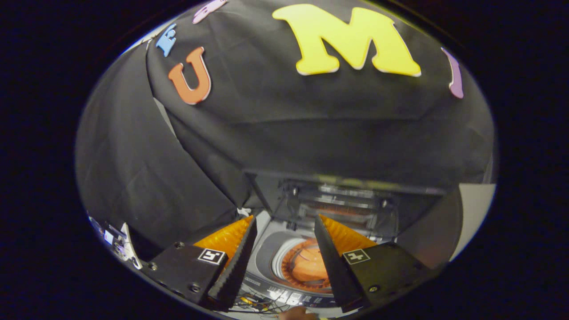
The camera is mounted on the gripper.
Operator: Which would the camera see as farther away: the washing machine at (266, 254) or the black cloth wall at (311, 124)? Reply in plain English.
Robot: Of the washing machine at (266, 254) and the black cloth wall at (311, 124), the one farther from the camera is the black cloth wall.
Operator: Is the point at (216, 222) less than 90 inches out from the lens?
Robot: Yes
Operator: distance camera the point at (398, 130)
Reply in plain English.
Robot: Measured from the camera, the point at (398, 130) is 364 millimeters away.
